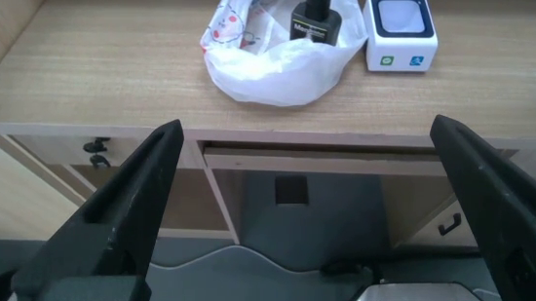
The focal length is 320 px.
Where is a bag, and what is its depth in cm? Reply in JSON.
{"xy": [270, 69], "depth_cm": 41.1}
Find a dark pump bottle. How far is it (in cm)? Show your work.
Position in the image: (316, 19)
Opposite edges: (294, 9), (340, 16)
Apparent span = √((340 - 294)² + (16 - 9)²) = 47 px
Real span ≈ 6.2 cm
Depth = focal length · real span / apparent span = 320 · 6.2 / 47 = 42.2 cm
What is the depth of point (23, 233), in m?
0.977
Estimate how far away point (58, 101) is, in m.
0.469
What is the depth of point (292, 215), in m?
1.131
